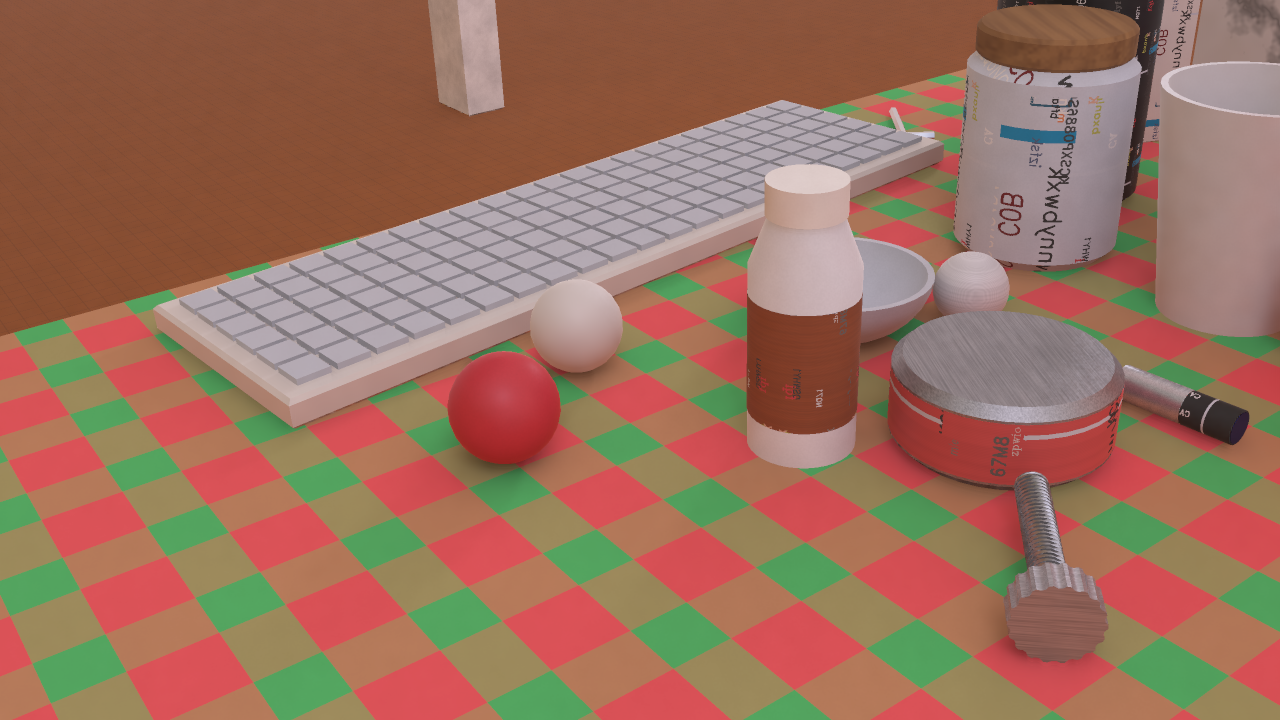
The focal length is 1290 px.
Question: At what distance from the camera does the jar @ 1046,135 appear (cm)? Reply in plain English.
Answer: Around 59.7 centimeters.

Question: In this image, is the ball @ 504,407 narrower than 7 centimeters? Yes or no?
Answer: yes

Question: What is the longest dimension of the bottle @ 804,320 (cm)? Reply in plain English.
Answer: I'd guess 11.3 centimeters.

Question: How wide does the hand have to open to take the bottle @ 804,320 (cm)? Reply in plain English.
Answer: It measures about 4.1 centimeters.

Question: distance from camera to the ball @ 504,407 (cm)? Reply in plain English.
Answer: The ball @ 504,407 sits about 47.1 centimeters away.

